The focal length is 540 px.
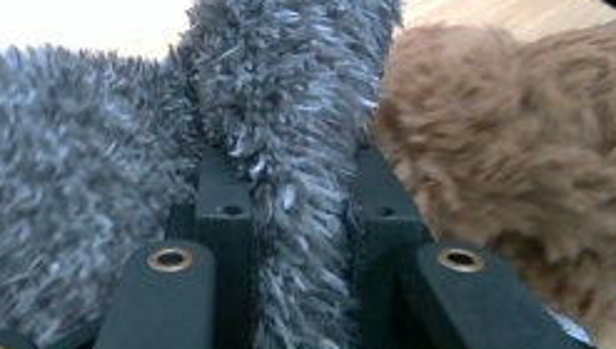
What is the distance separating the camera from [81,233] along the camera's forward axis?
102 millimetres

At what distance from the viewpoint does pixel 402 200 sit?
0.089m

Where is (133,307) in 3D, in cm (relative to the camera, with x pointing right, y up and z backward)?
(-2.2, -1.6, -6.5)

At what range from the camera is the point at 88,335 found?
0.236ft

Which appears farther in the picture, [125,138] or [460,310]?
[125,138]

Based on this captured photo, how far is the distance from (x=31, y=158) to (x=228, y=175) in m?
0.043

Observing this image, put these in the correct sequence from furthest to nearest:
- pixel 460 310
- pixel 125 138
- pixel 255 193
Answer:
pixel 125 138 → pixel 255 193 → pixel 460 310

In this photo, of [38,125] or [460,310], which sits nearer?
[460,310]

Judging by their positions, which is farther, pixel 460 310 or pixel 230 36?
pixel 230 36

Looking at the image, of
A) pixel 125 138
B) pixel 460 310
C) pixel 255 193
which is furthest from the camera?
pixel 125 138

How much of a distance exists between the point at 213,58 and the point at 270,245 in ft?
0.130

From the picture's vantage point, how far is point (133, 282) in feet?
0.228

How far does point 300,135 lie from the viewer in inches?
3.73

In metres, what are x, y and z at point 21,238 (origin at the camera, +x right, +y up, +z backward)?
(-0.054, -0.012, -0.097)

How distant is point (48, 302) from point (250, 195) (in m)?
0.044

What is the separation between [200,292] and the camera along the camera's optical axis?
69 millimetres

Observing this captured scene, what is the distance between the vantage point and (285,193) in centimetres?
9.0

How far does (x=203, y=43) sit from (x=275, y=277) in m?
0.051

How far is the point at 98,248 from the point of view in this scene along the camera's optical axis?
0.102m

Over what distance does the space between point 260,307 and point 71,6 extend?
28.5 centimetres

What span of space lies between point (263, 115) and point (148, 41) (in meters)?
0.234

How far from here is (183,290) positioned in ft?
0.226

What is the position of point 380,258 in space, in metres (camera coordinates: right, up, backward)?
(0.011, -0.013, -0.085)
